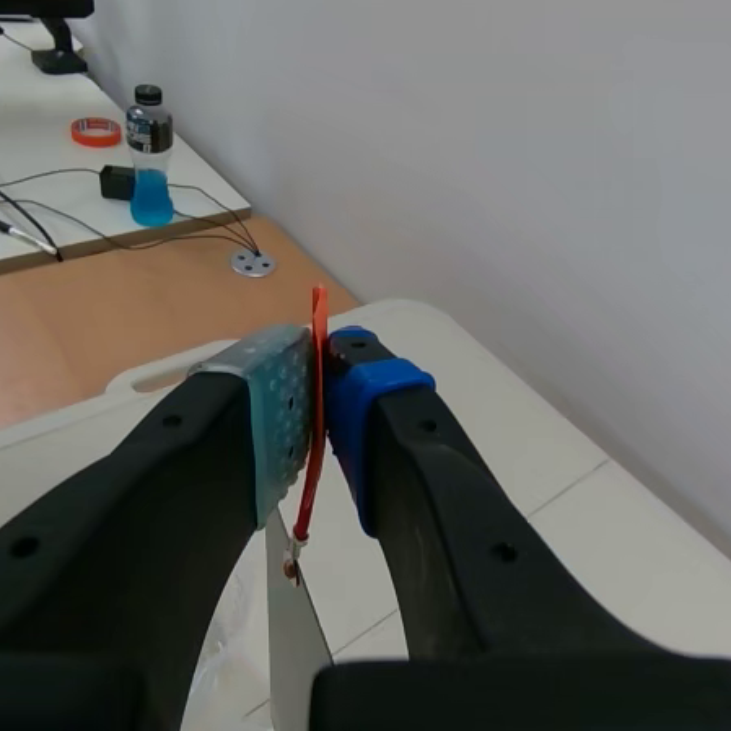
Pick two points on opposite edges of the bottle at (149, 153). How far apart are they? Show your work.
True span ~ 22.4 cm
Edges: (148, 85), (151, 225)
Span in the image = sqrt((151 - 148)**2 + (225 - 85)**2) = 140 px
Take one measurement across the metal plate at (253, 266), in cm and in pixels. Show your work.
True span ~ 7.4 cm
Edges: (231, 260), (276, 268)
Span in the image = sqrt((276 - 231)**2 + (268 - 260)**2) = 46 px
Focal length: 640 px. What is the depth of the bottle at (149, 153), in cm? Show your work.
Depth = focal length * true span / span in the image = 640 * 22.4 / 140 = 102.4 cm
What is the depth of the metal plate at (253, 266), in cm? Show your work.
Depth = focal length * true span / span in the image = 640 * 7.4 / 46 = 103.0 cm
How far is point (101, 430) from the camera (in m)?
0.49
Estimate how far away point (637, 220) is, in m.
0.64
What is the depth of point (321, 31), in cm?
89.8
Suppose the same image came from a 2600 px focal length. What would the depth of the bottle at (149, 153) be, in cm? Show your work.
Depth = focal length * true span / span in the image = 2600 * 22.4 / 140 = 416.0 cm
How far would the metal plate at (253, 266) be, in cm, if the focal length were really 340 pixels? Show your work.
Depth = focal length * true span / span in the image = 340 * 7.4 / 46 = 54.7 cm
